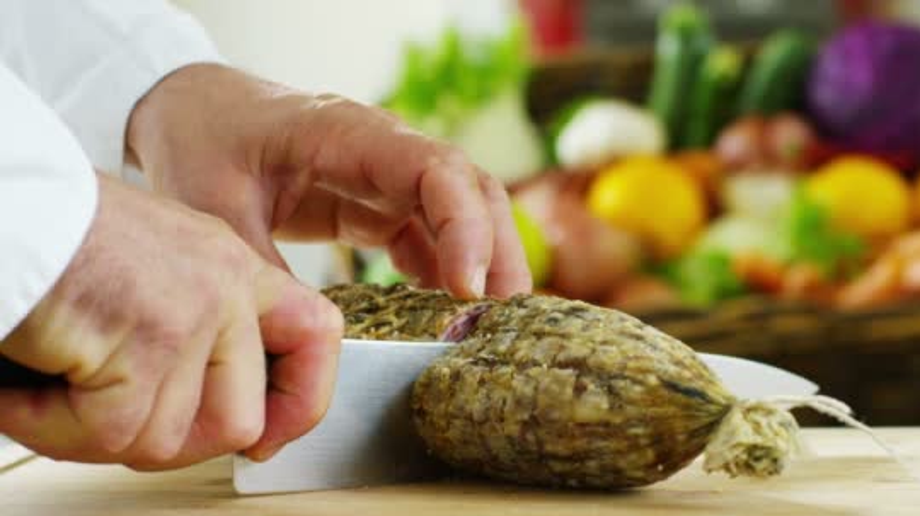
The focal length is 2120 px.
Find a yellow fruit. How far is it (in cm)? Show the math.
Pixel: (649, 203)
Edge pixels: (597, 177), (701, 227)
Apparent size = √((701 − 597)² + (227 − 177)²) = 115 px
Real size ≈ 8.9 cm
Depth = focal length × real size ÷ apparent size = 2120 × 8.9 ÷ 115 = 164.1 cm
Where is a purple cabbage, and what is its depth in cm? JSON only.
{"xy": [893, 92], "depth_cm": 174.3}
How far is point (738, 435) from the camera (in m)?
0.922
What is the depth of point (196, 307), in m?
0.871
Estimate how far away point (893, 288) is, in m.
1.476
